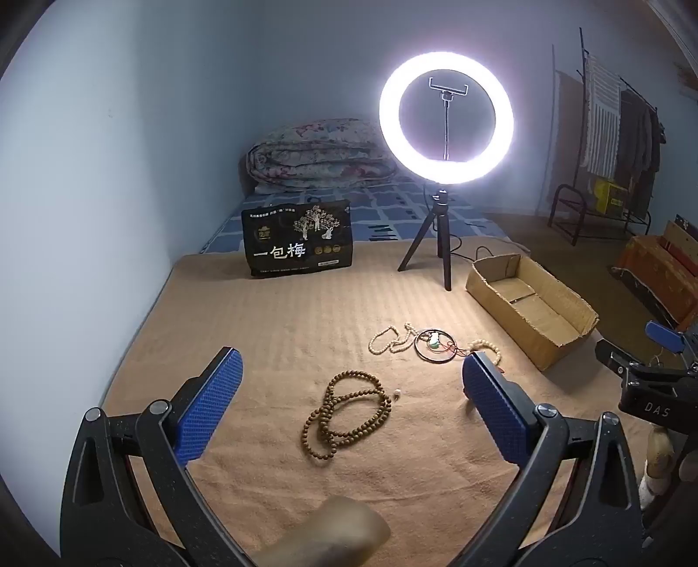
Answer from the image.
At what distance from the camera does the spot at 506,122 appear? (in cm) The spot at 506,122 sits about 38.3 cm away.
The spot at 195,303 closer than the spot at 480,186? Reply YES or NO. YES
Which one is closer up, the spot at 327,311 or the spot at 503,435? the spot at 503,435
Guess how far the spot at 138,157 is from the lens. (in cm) Roughly 41.1 cm.
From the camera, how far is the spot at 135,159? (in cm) It's 40.6 cm away.
